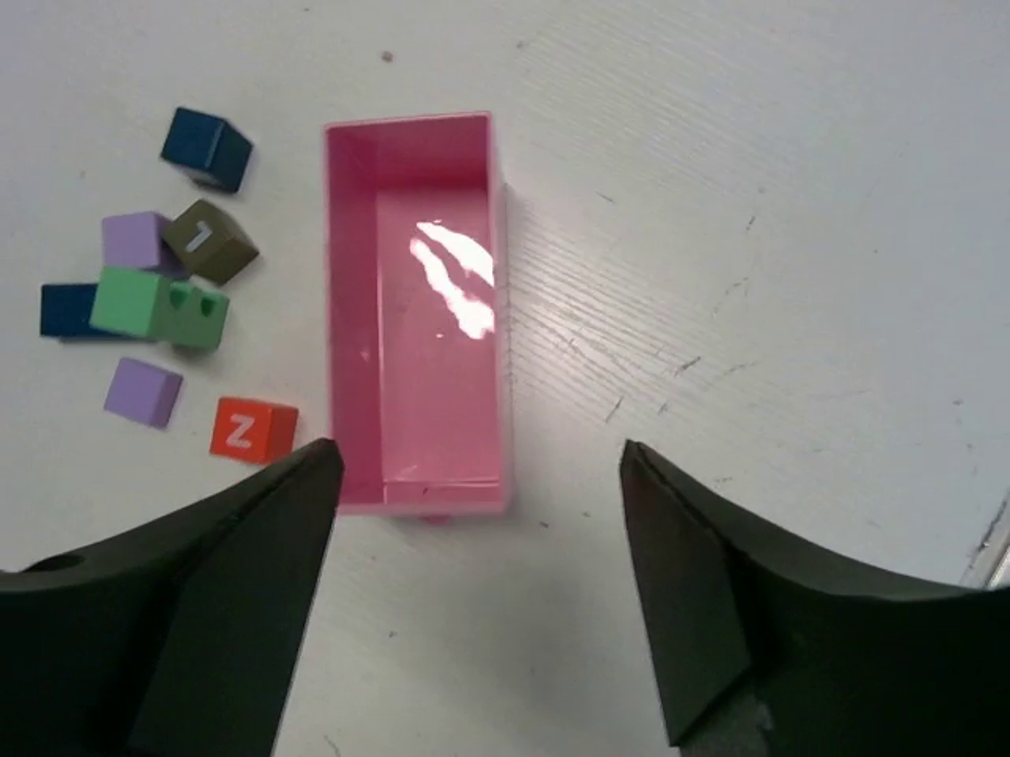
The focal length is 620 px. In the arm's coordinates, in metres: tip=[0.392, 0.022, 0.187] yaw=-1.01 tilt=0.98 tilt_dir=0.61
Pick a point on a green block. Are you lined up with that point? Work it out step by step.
Green block: pixel (149, 306)
Spot straight below the gripper: (515, 449)
Error right in the picture ≈ -0.165 m
Error up in the picture ≈ 0.064 m
Picture right, in the arm's axes = (cos(yaw), sin(yaw)) = (cos(-1.01), sin(-1.01)) = (0.532, -0.847)
Picture up, in the arm's axes = (-sin(yaw), cos(yaw)) = (0.847, 0.532)
Move = error right × picture right + error up × picture up = -0.165 × (0.532, -0.847) + 0.064 × (0.847, 0.532) = (-0.034, 0.174) m
New position = tip + move = (0.392, 0.022) + (-0.034, 0.174) = (0.358, 0.196) m
Distance to move = √((-0.034)² + 0.174²) = 0.177 m
Lined up (within 0.02 m)? 0.177 ≥ 0.02, so no
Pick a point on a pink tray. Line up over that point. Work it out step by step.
Pink tray: pixel (418, 346)
Spot straight below the gripper: (515, 449)
Error right in the picture ≈ -0.052 m
Error up in the picture ≈ 0.054 m
Picture right, in the arm's axes = (cos(yaw), sin(yaw)) = (cos(-1.01), sin(-1.01)) = (0.532, -0.847)
Picture up, in the arm's axes = (-sin(yaw), cos(yaw)) = (0.847, 0.532)
Move = error right × picture right + error up × picture up = -0.052 × (0.532, -0.847) + 0.054 × (0.847, 0.532) = (0.018, 0.073) m
New position = tip + move = (0.392, 0.022) + (0.018, 0.073) = (0.410, 0.095) m
Distance to move = √(0.018² + 0.073²) = 0.075 m
Lined up already (within 0.02 m)? 0.075 ≥ 0.02, so no
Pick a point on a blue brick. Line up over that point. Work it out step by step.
Blue brick: pixel (205, 145)
Spot straight below the gripper: (515, 449)
Error right in the picture ≈ -0.159 m
Error up in the picture ≈ 0.153 m
Picture right, in the arm's axes = (cos(yaw), sin(yaw)) = (cos(-1.01), sin(-1.01)) = (0.532, -0.847)
Picture up, in the arm's axes = (-sin(yaw), cos(yaw)) = (0.847, 0.532)
Move = error right × picture right + error up × picture up = -0.159 × (0.532, -0.847) + 0.153 × (0.847, 0.532) = (0.045, 0.216) m
New position = tip + move = (0.392, 0.022) + (0.045, 0.216) = (0.437, 0.238) m
Distance to move = √(0.045² + 0.216²) = 0.221 m
Lined up already (within 0.02 m)? 0.221 ≥ 0.02, so no
